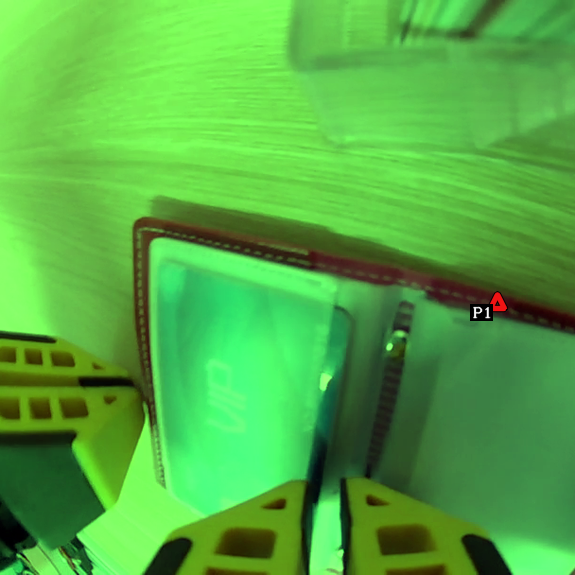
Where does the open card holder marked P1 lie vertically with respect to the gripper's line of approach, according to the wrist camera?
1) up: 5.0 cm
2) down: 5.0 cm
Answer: 1) up: 5.0 cm
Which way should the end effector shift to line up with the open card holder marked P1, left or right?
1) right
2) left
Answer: 1) right
